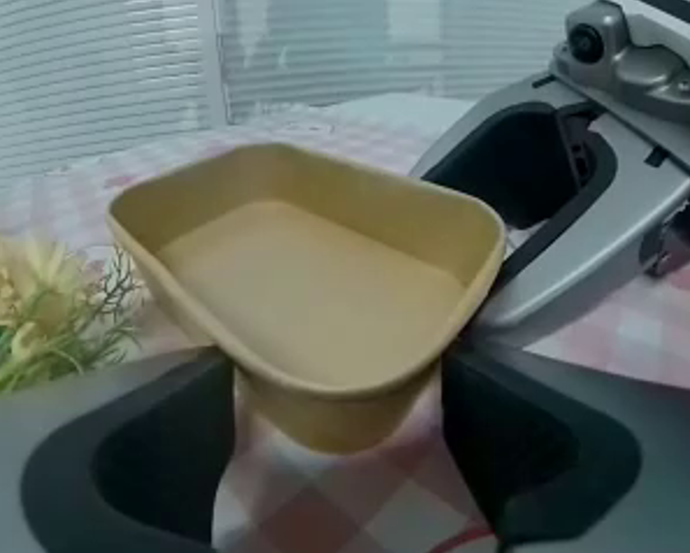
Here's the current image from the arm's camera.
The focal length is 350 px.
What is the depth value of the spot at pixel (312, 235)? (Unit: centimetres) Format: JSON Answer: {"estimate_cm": 18.4}
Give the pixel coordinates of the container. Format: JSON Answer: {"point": [312, 279]}
